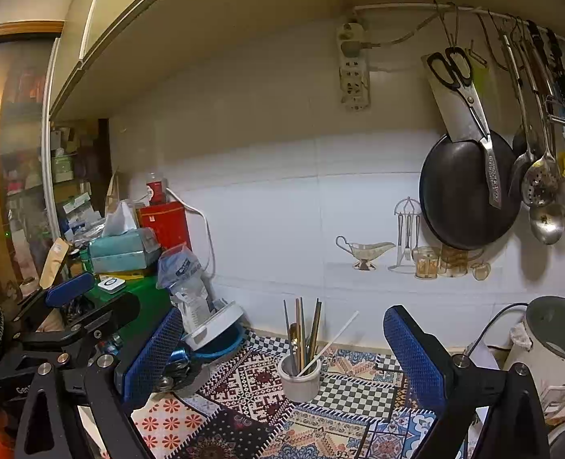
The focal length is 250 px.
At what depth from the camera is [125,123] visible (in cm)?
77.5

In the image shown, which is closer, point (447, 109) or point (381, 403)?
point (447, 109)

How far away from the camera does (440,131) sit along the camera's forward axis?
0.395 metres

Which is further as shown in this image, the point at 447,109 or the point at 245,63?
the point at 245,63

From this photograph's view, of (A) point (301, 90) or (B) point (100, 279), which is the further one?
(B) point (100, 279)

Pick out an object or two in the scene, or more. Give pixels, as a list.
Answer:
- white kettle [557, 344]

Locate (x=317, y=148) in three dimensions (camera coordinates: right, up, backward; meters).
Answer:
(0.075, 0.176, -0.516)

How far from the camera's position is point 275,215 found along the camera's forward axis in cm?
60.1

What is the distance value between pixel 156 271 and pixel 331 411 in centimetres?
58.1

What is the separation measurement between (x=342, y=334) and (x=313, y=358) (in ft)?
0.470

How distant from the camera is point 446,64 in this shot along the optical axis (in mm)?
293

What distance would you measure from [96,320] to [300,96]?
545mm

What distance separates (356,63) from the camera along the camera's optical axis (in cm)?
40.0

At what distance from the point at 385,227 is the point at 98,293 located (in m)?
0.738

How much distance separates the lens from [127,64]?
0.454 metres

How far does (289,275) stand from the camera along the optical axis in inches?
24.63

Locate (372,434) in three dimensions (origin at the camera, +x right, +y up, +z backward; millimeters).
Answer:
(179, -398, -337)

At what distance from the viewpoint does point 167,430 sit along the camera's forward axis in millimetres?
361
